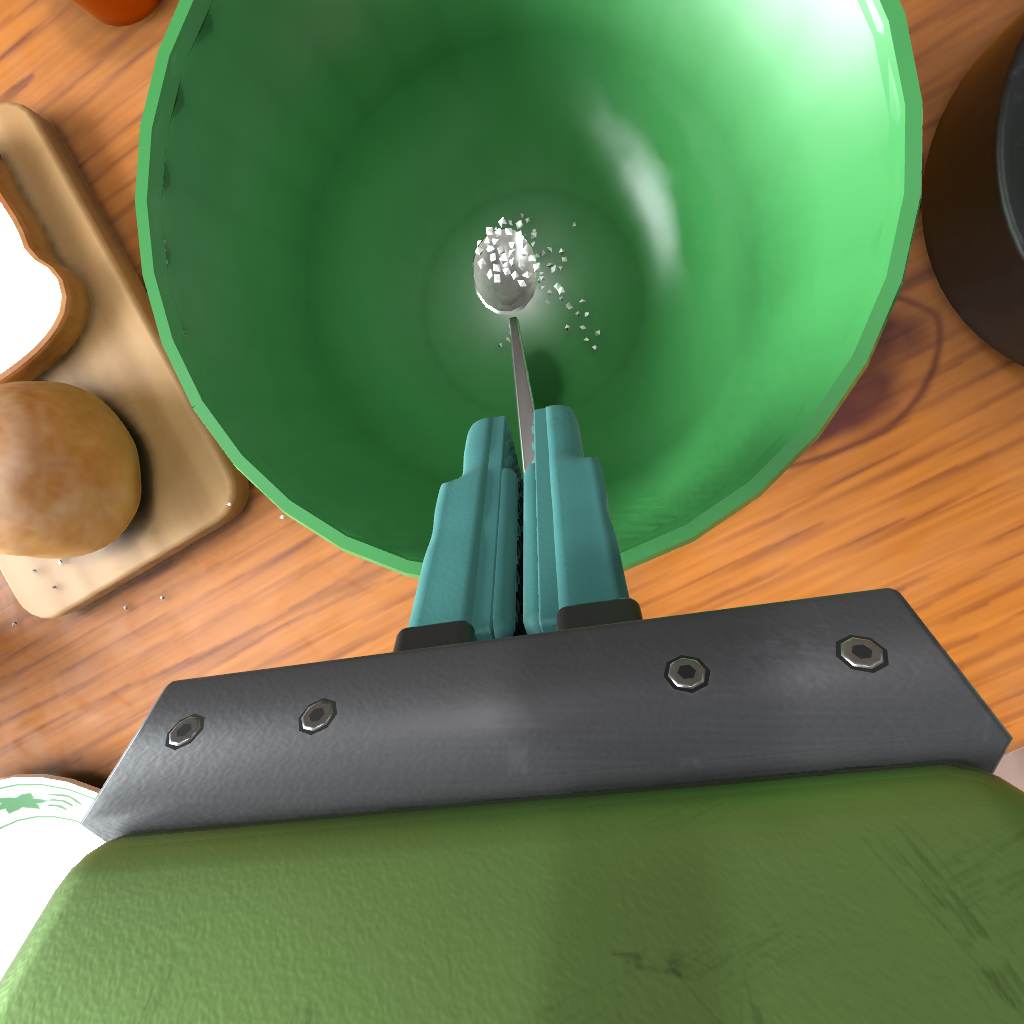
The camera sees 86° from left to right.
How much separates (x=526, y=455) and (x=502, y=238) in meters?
0.073

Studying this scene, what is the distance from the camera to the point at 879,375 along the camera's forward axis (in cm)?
24.7

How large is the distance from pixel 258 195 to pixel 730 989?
249 mm

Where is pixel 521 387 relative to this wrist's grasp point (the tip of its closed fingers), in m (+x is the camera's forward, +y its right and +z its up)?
(0.013, -0.002, 0.022)

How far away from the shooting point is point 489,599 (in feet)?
0.295

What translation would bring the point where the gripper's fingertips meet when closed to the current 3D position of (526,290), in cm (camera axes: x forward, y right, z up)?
(1.8, 0.0, 5.4)

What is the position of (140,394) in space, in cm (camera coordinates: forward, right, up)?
(28.0, -19.0, 6.0)

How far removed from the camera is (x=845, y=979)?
37 mm

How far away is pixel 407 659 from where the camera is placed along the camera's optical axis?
0.070m

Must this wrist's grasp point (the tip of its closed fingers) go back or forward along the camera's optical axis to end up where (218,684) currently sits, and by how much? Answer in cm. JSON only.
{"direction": "back", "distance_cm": 7.9}

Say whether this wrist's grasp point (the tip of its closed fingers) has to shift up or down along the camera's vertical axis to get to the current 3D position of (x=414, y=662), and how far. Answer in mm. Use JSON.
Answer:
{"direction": "down", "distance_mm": 35}

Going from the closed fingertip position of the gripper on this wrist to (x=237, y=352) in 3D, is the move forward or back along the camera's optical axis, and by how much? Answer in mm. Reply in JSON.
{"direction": "forward", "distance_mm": 40}

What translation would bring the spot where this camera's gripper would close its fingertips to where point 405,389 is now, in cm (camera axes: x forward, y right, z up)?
(10.2, -5.4, 4.1)

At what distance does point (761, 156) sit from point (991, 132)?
0.278ft

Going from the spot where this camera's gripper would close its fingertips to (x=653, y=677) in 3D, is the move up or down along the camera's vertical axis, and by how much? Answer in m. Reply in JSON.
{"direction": "down", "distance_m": 0.034}

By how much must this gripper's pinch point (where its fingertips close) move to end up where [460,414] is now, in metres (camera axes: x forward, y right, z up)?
(0.109, -0.030, 0.031)

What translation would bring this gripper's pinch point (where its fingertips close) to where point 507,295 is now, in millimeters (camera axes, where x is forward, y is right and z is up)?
(22, -6, 53)

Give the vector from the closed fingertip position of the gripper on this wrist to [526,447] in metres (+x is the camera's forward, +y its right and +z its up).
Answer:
(0.008, -0.001, 0.003)

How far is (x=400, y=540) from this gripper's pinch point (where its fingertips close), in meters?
0.054

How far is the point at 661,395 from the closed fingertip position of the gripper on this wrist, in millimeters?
106
